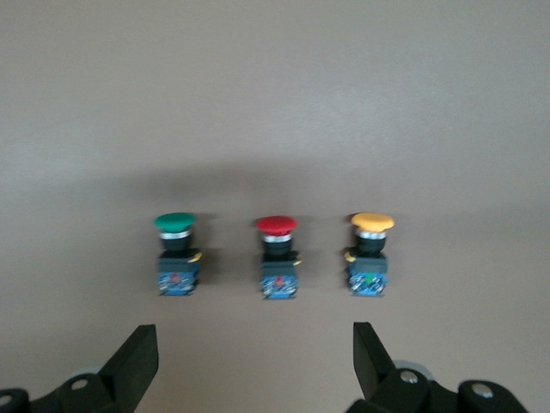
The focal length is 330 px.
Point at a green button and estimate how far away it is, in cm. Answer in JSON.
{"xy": [174, 223], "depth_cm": 31.9}
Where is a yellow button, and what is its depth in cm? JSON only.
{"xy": [369, 223], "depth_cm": 31.7}
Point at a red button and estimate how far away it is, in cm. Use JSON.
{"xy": [273, 225], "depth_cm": 32.1}
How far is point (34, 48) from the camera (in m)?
0.316
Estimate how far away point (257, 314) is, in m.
0.363
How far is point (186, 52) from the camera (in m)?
0.314
